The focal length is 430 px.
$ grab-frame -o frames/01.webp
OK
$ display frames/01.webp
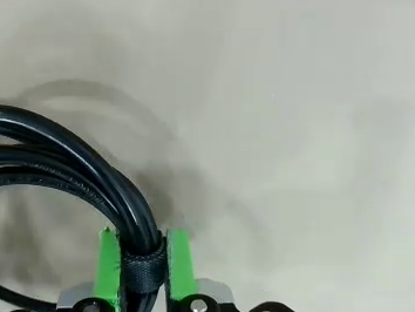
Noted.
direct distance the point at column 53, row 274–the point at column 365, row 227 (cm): 14
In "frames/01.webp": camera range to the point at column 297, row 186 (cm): 17
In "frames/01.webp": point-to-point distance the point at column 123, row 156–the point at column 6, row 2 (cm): 7
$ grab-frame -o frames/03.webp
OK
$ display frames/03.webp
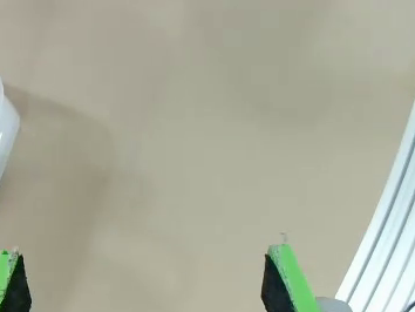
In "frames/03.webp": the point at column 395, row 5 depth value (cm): 45
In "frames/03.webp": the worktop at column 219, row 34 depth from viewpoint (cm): 43
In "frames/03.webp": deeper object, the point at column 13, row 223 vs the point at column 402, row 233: point at column 402, row 233
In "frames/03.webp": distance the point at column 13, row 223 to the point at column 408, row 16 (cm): 49
